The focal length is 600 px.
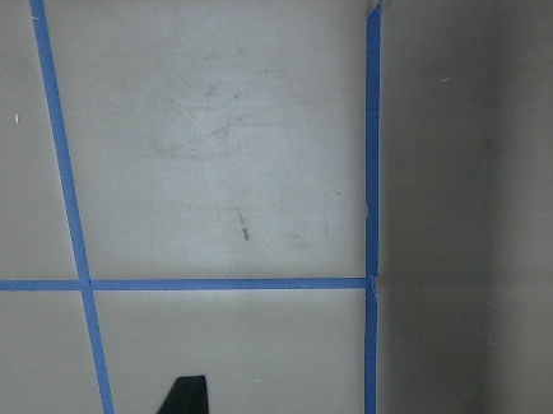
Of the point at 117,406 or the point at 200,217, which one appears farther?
the point at 117,406

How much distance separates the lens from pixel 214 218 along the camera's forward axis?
482 mm

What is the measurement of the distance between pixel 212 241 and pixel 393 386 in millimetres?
204

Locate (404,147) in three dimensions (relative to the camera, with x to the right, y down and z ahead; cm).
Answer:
(9.6, -4.5, 44.2)

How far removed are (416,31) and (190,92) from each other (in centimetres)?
17.0

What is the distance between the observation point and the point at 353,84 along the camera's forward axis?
430mm

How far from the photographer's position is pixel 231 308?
0.51m

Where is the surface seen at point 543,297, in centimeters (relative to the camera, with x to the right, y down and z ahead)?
(21.9, 7.5, 47.3)

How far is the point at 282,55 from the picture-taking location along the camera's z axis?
16.90 inches

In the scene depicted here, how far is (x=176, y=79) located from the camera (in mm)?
445

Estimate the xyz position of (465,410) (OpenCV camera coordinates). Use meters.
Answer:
(0.169, 0.182, 0.521)

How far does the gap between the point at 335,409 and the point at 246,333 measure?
109mm

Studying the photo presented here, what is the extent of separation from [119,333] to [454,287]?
0.29m

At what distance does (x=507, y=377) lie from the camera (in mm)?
504

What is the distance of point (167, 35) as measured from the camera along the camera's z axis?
43.4cm

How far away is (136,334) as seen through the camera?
0.53 meters

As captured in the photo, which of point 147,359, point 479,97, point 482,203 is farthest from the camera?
point 147,359

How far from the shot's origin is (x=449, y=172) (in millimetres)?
445

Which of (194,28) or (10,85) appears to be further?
(10,85)

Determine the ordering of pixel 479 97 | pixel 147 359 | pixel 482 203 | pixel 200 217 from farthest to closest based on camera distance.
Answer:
pixel 147 359 → pixel 200 217 → pixel 482 203 → pixel 479 97

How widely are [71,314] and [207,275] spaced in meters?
0.12

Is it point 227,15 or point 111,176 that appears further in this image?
point 111,176

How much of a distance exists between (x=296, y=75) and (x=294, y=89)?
10 millimetres
